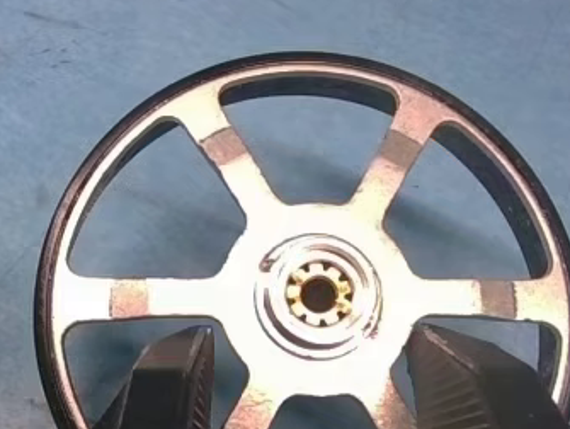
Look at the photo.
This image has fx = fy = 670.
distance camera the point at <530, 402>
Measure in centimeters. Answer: Roughly 7.4 centimeters
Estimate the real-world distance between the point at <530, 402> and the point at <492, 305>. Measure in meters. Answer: Roughly 0.029 meters
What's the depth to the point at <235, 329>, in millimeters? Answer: Roughly 96 millimeters
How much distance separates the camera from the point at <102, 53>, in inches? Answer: Roughly 6.7 inches
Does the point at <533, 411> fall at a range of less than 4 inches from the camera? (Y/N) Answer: Y
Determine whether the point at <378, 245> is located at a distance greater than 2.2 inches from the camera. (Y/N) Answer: Y
